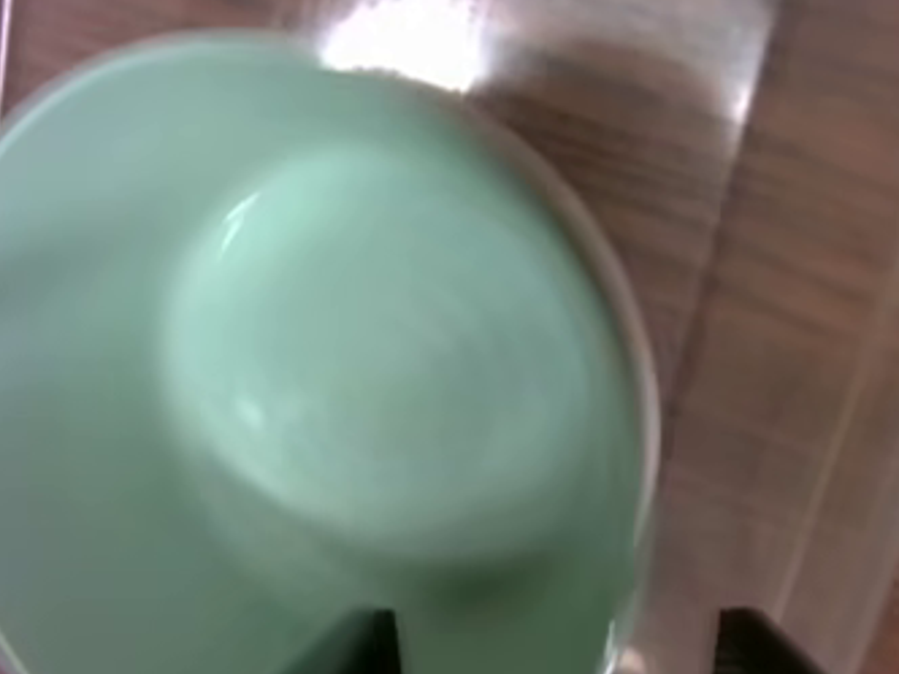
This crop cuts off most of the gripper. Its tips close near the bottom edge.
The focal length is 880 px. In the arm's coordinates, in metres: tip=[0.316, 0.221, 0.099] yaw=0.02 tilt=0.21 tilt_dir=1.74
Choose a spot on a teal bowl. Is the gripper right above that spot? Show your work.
Teal bowl: at (280, 377)
Spot straight below the gripper: (554, 416)
Gap right in the image ≈ -0.057 m
Gap up in the image ≈ 0.006 m
Image right, in the arm's axes = (cos(yaw), sin(yaw)) = (cos(0.02), sin(0.02)) = (1.000, 0.020)
Image up, in the arm's axes = (-sin(yaw), cos(yaw)) = (-0.020, 1.000)
Move = gap right * image right + gap up * image up = -0.057 * (1.000, 0.020) + 0.006 * (-0.020, 1.000) = (-0.057, 0.005) m
Goal = tip + move = (0.316, 0.221) + (-0.057, 0.005) = (0.259, 0.226) m
Distance to move = sqrt((-0.057)^2 + 0.005^2) = 0.057 m
Lined up (within 0.02 m)? 0.057 >= 0.02, so no
